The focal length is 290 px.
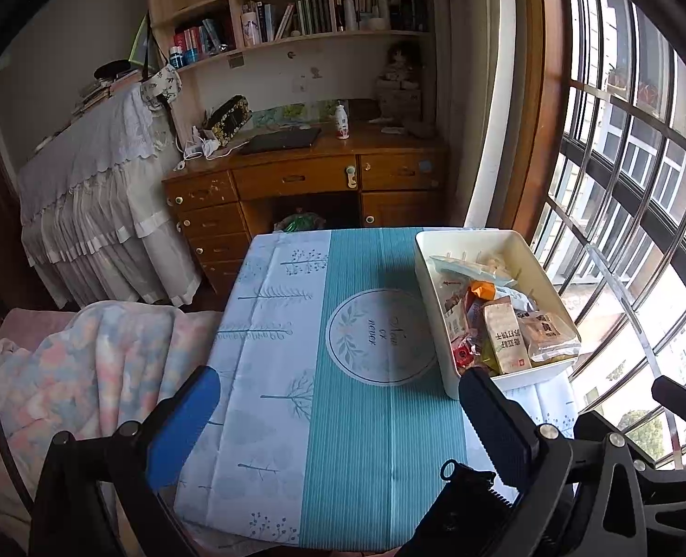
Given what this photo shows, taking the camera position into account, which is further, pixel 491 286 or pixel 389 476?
pixel 491 286

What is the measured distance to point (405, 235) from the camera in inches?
26.74

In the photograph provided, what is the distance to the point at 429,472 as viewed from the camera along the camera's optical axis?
1.039 feet

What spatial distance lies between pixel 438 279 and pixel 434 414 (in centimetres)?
24.8

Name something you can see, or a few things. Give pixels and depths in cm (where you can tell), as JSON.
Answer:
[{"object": "pastel blanket", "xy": [73, 358]}, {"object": "white plastic bin", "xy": [469, 240], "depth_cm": 55.2}, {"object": "tan biscuit pack", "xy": [505, 340], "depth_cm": 36.2}, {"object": "wooden desk", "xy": [310, 177], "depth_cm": 103.3}]

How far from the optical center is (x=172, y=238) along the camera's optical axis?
121.8 cm

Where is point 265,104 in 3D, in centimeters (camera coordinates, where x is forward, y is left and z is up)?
(126.1, 39.8, 91.7)

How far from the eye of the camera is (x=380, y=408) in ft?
1.30

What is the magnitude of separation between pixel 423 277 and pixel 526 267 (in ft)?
0.77

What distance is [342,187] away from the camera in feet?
3.48

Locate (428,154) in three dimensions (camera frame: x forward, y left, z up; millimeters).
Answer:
(947, -315, 456)

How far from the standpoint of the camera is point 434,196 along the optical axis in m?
1.07

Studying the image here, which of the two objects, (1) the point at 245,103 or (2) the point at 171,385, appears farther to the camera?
(1) the point at 245,103

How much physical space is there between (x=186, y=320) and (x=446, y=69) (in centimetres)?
117.7

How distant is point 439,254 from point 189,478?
62.4cm

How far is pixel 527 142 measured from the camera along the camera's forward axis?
2.097ft

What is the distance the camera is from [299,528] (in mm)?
270

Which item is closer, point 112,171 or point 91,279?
point 112,171
